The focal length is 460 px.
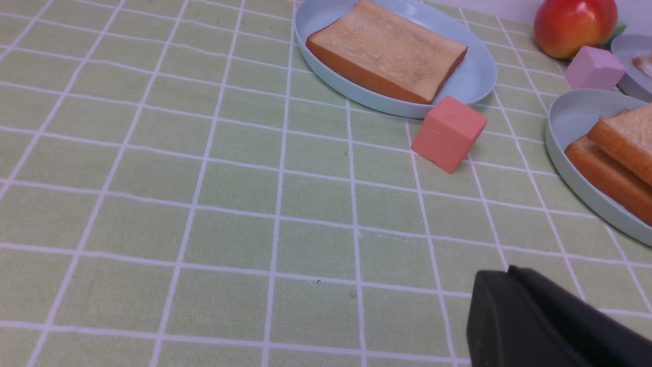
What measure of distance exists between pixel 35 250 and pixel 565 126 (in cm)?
40.0

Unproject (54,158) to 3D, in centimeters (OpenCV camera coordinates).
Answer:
(-15.0, -1.7, 25.3)

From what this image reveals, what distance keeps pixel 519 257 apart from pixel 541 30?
0.31 meters

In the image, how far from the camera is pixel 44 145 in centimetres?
25.8

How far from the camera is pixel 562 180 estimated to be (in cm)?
35.5

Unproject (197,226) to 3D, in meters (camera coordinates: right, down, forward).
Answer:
(-0.070, 0.020, 0.246)

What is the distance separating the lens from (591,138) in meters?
0.35

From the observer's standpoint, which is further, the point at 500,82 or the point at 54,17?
the point at 500,82

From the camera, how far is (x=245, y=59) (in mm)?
365

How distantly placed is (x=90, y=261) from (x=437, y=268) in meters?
0.18

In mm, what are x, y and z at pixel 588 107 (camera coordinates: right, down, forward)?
(239, -75, 426)

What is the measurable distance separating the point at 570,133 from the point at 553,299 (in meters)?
0.35

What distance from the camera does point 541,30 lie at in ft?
1.60

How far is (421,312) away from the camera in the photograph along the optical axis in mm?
243

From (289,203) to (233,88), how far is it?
0.367ft

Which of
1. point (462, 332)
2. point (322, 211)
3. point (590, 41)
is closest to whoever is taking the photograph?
point (462, 332)

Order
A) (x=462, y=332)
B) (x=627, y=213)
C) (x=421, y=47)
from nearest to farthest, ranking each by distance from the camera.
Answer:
(x=462, y=332) < (x=627, y=213) < (x=421, y=47)

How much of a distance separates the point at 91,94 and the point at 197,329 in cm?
17.8

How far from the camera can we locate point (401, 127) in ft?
1.16

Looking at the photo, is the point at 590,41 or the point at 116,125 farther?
the point at 590,41

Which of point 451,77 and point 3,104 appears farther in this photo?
point 451,77

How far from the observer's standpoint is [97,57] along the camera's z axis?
32.1 centimetres

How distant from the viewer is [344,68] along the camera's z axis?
1.204 ft
